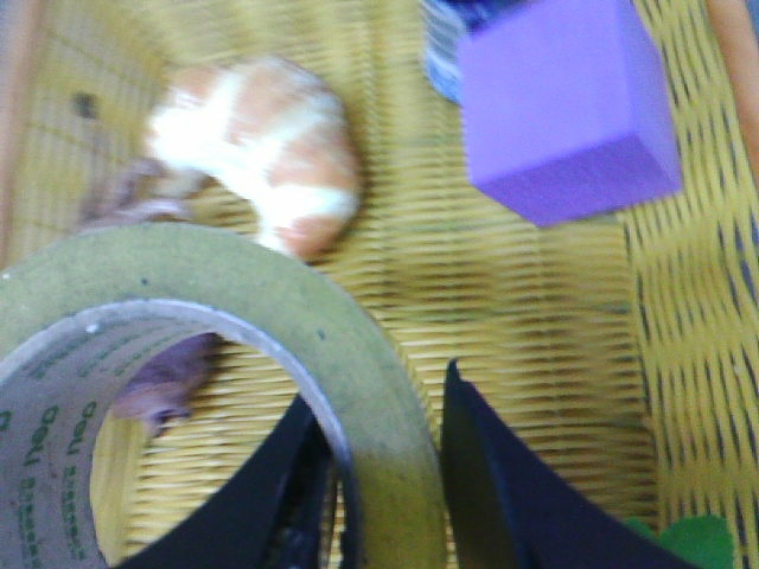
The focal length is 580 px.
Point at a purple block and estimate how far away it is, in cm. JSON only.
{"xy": [571, 133], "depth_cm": 19.3}
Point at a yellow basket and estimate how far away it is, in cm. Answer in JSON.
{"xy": [605, 331], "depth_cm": 24.4}
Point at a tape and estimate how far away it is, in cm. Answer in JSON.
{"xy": [90, 307], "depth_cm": 9.9}
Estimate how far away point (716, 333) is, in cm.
20.5
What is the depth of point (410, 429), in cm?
9.5
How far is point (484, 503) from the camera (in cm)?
8.1
